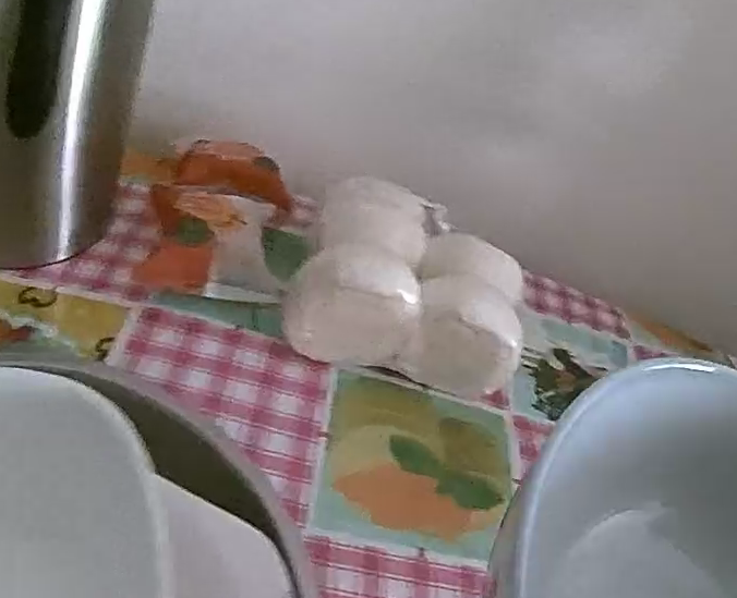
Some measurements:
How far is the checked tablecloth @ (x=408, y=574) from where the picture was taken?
about 31.4 centimeters

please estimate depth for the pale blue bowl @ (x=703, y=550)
about 13.4 centimeters

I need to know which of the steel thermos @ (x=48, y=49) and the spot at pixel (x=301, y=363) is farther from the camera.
the spot at pixel (x=301, y=363)

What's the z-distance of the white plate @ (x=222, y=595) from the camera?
about 22.3 centimeters

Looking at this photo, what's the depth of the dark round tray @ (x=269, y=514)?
about 24.7 centimeters

